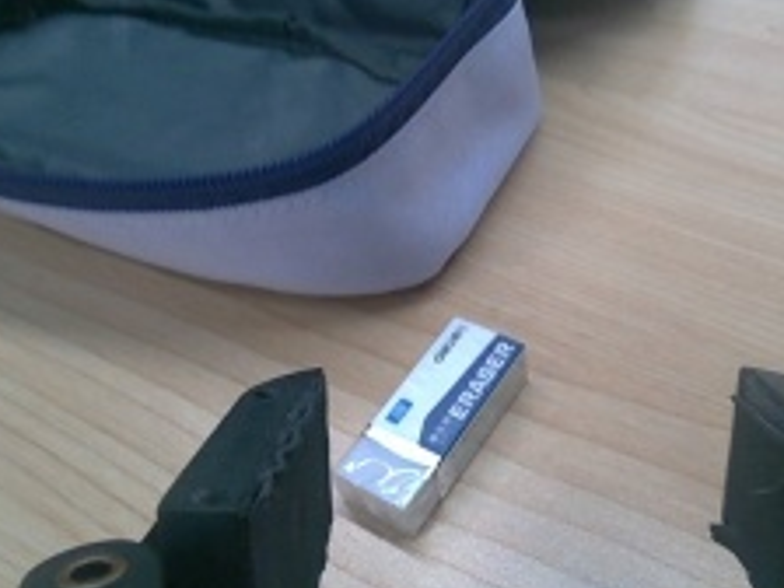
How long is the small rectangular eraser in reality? About 0.046 m.
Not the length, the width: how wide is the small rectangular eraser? About 0.018 m.
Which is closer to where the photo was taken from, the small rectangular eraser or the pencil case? The small rectangular eraser.
